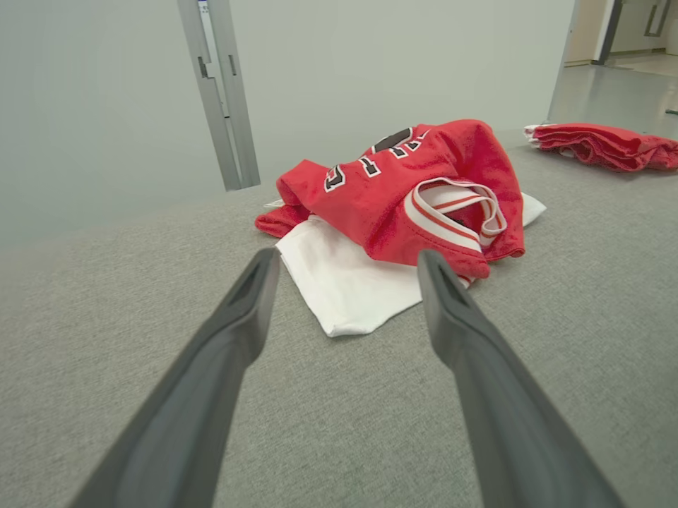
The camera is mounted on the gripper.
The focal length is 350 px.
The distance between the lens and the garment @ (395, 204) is 260 millimeters.
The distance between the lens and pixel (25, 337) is 246 millimeters.
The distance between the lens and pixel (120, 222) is 387 millimeters.
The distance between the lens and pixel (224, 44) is 612 millimeters.
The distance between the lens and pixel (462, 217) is 285 millimeters.
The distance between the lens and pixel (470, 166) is 297 millimeters.
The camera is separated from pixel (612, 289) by 267 millimeters.
